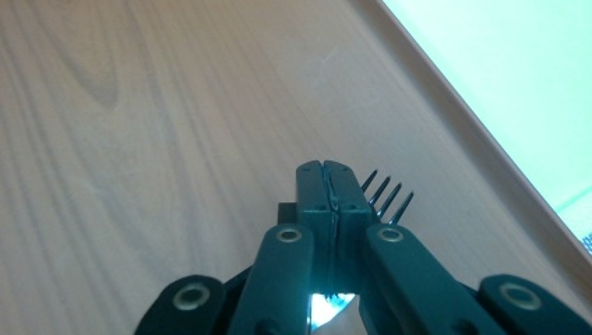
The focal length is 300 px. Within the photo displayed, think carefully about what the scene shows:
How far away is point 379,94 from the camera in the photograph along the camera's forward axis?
15.8cm

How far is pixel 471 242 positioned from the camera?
0.134 metres

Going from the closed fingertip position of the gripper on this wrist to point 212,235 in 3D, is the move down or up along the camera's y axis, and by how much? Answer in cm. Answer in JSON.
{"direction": "down", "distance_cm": 2.4}

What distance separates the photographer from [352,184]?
0.089m

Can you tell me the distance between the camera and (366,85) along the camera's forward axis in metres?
0.160

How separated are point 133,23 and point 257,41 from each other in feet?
0.238

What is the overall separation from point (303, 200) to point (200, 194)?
0.251 ft

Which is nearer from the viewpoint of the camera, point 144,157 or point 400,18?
point 144,157

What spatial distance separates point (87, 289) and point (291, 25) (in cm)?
16.4

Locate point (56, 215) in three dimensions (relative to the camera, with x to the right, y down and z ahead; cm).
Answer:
(-11.0, 2.2, 13.8)

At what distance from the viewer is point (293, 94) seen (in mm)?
158

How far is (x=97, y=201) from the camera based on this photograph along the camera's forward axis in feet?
0.461

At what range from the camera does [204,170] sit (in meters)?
0.146

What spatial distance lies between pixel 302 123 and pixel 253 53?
50 mm

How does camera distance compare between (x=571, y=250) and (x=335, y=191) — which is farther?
(x=571, y=250)

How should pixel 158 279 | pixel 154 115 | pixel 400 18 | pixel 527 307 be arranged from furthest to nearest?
pixel 400 18 → pixel 154 115 → pixel 158 279 → pixel 527 307

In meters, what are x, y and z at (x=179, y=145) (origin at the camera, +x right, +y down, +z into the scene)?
(-0.057, -0.011, 0.150)

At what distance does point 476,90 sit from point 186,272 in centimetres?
17.1

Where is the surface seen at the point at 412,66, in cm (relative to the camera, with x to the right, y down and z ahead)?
(6.3, -5.4, 16.3)

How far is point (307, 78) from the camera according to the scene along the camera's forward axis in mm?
161

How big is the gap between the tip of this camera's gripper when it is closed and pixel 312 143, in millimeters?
42

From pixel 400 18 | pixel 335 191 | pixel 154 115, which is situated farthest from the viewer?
pixel 400 18

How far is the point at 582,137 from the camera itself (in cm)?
15.3

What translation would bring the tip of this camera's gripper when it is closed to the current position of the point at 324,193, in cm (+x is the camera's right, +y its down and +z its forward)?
(-0.1, 0.1, -2.7)

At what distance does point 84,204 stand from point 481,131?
0.639 ft

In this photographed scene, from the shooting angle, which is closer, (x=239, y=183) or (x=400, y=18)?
(x=239, y=183)

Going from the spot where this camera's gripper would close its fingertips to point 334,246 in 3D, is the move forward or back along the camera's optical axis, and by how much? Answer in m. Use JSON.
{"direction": "back", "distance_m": 0.034}
